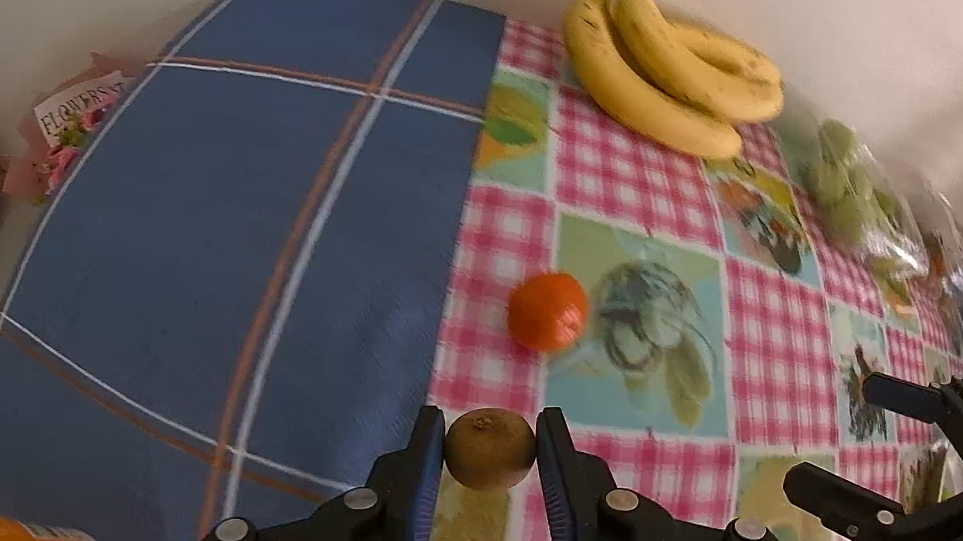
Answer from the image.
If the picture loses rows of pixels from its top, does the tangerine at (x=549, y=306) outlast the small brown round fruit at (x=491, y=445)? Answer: No
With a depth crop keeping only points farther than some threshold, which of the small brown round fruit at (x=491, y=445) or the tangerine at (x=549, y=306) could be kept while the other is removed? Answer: The tangerine
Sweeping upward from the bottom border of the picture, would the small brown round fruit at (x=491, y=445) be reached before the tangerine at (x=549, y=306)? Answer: Yes
